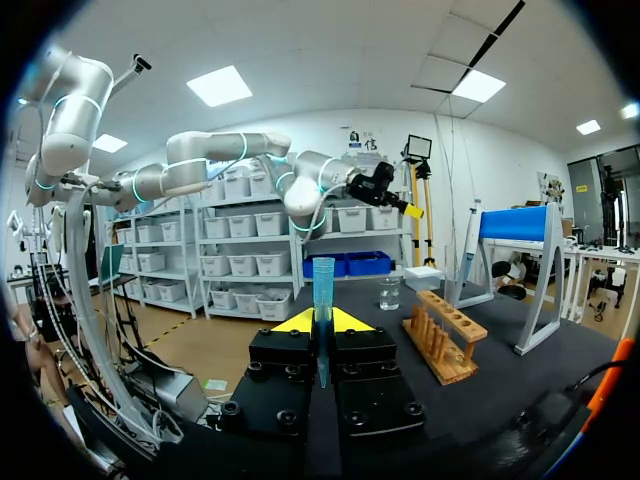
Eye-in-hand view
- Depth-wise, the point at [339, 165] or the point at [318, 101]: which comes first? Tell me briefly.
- the point at [339, 165]
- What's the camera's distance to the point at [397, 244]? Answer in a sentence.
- I'd estimate 2.51 m.
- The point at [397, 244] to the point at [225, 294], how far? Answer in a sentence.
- They're about 2.13 m apart.
